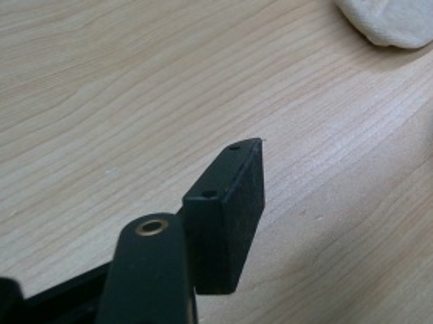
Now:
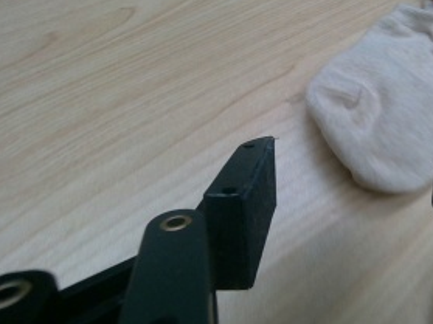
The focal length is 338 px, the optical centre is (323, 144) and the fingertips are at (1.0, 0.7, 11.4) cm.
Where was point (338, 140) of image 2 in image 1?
[356, 15]
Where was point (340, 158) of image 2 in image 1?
[358, 28]
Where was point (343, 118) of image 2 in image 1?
[359, 3]
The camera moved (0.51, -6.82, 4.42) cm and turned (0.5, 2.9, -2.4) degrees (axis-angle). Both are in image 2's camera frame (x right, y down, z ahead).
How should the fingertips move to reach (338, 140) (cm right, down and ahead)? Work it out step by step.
Same point in image 1: (356, 15)
Lens distortion: small
With the camera's turn undone = (356, 15) rotated by (-0.5, -2.9, 2.4) degrees = (344, 20)
Shift in y = 20 − 140 = -120 px
Pixels from centre = 20 − 144 = -124 px
Depth = (focal length × move down − pixels from centre × move ahead) ÷ shift = (338 × (-6.82) − (-124) × 4.42) ÷ (-120) = (-2305.16 − (-548.08)) ÷ (-120) = -1757.08 ÷ (-120) = 14.6 cm
Right of the camera = (x − centre x) × depth ÷ focal length = (338 − 323) × 14.6 ÷ 338 = 0.6 cm
Down from the camera = (y − centre y) × depth ÷ focal length = (140 − 144) × 14.6 ÷ 338 = -0.2 cm
From the fingertips = (right, down, depth) − fingertips = (0.6, -0.2, 14.6) − (1.0, 0.7, 11.4) = (-0.4, -0.9, 3.2) cm
Is that point where the fingertips would close? no
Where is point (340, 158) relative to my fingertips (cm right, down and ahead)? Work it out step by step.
Same point in image 1: (358, 28)
Lens distortion: small
With the camera's turn undone = (358, 28) rotated by (-0.5, -2.9, 2.4) degrees = (345, 33)
Shift in y = 33 − 158 = -125 px
Pixels from centre = 33 − 144 = -111 px
Depth = (focal length × move down − pixels from centre × move ahead) ÷ shift = (338 × (-6.82) − (-111) × 4.42) ÷ (-125) = (-2305.16 − (-490.62)) ÷ (-125) = -1814.54 ÷ (-125) = 14.5 cm
Right of the camera = (x − centre x) × depth ÷ focal length = (340 − 323) × 14.5 ÷ 338 = 0.7 cm
Down from the camera = (y − centre y) × depth ÷ focal length = (158 − 144) × 14.5 ÷ 338 = 0.6 cm
From the fingertips = (right, down, depth) − fingertips = (0.7, 0.6, 14.5) − (1.0, 0.7, 11.4) = (-0.3, -0.1, 3.1) cm
Is that point where the fingertips would close? no
